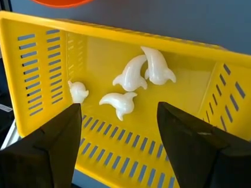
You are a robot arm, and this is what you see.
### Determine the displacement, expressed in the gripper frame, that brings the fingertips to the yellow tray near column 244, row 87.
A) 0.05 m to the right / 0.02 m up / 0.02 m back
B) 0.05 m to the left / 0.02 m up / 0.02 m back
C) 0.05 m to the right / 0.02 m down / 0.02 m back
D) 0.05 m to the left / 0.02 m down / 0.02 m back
A

